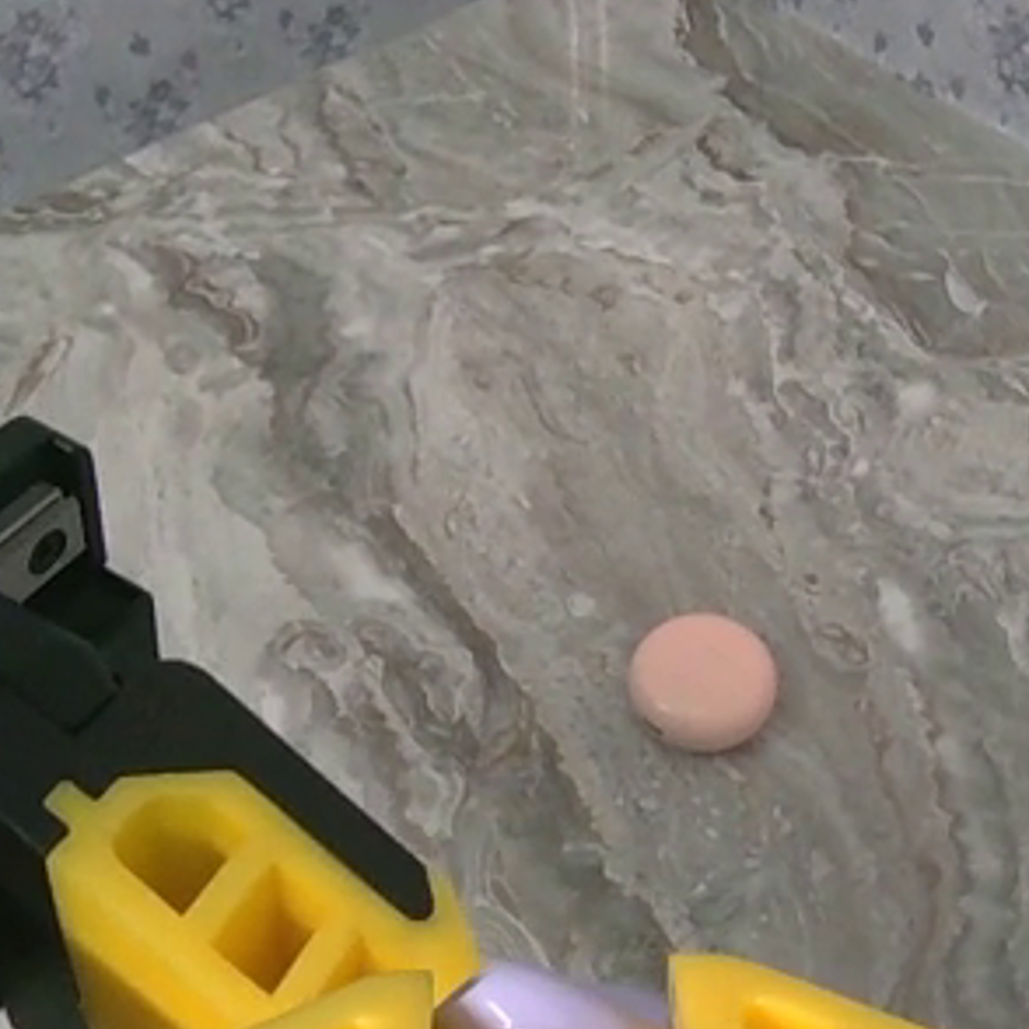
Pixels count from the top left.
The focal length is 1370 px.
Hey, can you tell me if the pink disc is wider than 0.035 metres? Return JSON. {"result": true}
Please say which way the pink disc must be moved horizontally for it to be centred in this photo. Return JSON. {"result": "left"}
